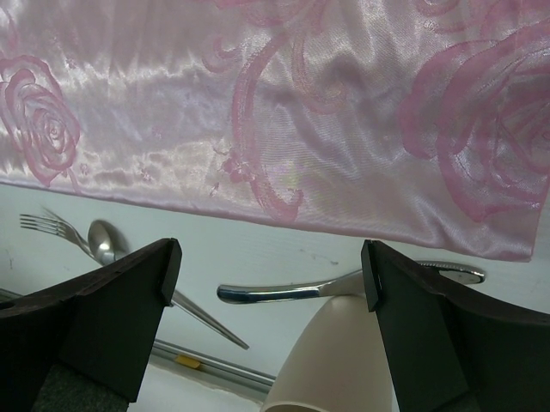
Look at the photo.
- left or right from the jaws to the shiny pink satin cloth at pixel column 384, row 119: right
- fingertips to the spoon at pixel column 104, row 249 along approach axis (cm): 10.7
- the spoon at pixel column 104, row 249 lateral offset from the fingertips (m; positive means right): -0.182
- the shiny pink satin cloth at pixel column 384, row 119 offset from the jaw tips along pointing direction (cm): 8.0
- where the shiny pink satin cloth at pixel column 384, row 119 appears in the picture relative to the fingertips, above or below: above
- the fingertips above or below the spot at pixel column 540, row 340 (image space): above
